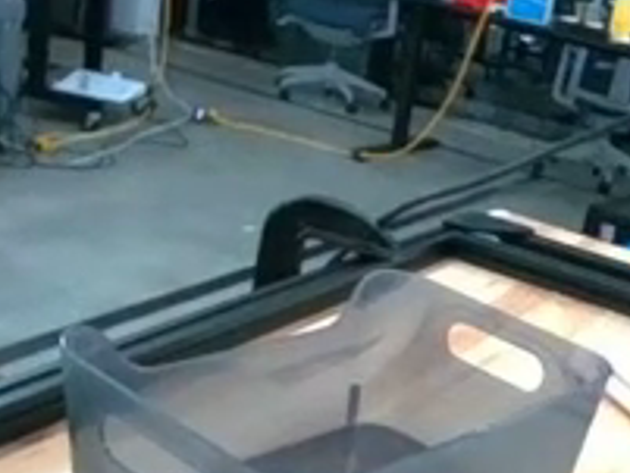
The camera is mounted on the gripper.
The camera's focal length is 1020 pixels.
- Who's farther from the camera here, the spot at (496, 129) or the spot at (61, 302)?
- That would be the spot at (496, 129).
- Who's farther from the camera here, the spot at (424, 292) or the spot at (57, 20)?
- That would be the spot at (57, 20).
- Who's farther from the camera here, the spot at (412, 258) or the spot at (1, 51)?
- That would be the spot at (1, 51).
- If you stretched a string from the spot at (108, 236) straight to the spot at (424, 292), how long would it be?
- Roughly 2.80 meters.
